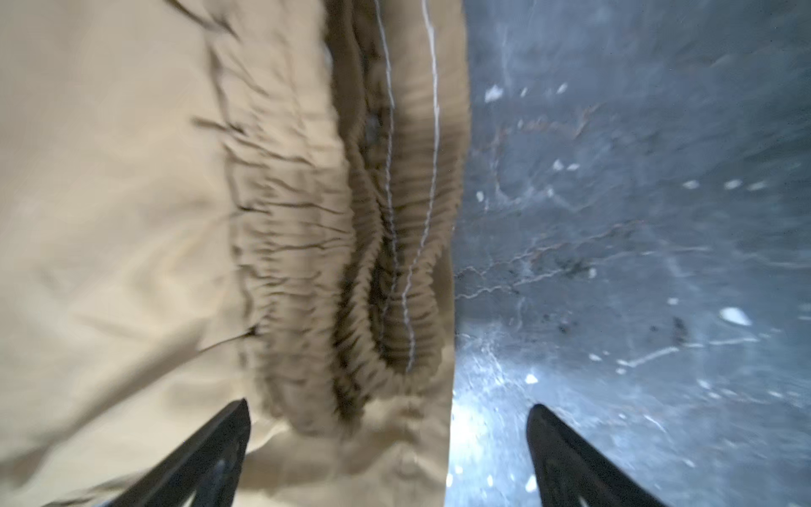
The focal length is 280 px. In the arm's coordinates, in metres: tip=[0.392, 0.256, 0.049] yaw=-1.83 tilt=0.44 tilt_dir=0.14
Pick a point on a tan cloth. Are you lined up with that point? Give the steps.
Tan cloth: pixel (145, 254)
Going straight down, the gripper lands at: (401, 364)
Offset right in the image ≈ -0.106 m
Offset up in the image ≈ 0.047 m
Image right, in the arm's axes = (cos(yaw), sin(yaw)) = (cos(-1.83), sin(-1.83)) = (-0.256, -0.967)
Image up, in the arm's axes = (-sin(yaw), cos(yaw)) = (0.967, -0.256)
Move = offset right × image right + offset up × image up = -0.106 × (-0.256, -0.967) + 0.047 × (0.967, -0.256) = (0.073, 0.090) m
Goal = tip + move = (0.392, 0.256) + (0.073, 0.090) = (0.465, 0.346) m
Length of the move = √(0.073² + 0.090²) = 0.116 m
Lined up (within 0.02 m)? 0.116 ≥ 0.02, so no
